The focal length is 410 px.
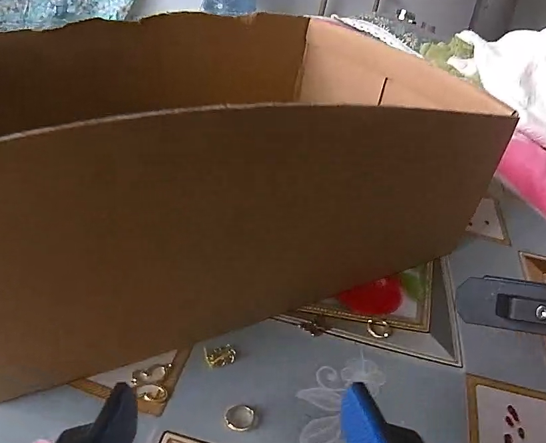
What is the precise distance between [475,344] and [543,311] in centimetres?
9.1

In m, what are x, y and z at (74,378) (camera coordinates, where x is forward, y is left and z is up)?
(0.149, 0.083, -0.064)

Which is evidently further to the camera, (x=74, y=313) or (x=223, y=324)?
(x=223, y=324)

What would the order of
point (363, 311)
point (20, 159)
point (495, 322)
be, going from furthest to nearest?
point (363, 311), point (495, 322), point (20, 159)

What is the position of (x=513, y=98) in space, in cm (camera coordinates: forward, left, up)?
(53.7, -37.0, 20.4)

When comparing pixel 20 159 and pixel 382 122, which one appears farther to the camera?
pixel 382 122

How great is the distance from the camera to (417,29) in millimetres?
843

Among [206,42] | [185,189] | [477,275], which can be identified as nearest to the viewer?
[185,189]

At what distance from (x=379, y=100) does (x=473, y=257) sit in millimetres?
138

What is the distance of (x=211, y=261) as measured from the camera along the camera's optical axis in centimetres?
14.8

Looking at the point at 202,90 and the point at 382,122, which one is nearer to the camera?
the point at 382,122

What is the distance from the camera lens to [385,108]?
0.469ft

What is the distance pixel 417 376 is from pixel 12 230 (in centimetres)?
18.7

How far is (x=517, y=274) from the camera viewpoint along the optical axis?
0.275 meters

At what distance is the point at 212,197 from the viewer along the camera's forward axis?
0.129 metres

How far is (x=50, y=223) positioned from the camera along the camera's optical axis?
0.336 ft

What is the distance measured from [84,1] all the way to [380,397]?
205.2cm

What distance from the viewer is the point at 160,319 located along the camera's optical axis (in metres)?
0.154

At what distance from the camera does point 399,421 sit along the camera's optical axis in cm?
16.4

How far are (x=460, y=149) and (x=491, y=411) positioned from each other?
0.442 feet

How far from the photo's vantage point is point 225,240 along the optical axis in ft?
0.476

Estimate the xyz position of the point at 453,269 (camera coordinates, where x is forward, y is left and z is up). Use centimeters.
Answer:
(26.7, -12.7, -2.9)

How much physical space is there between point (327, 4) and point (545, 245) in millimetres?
2123
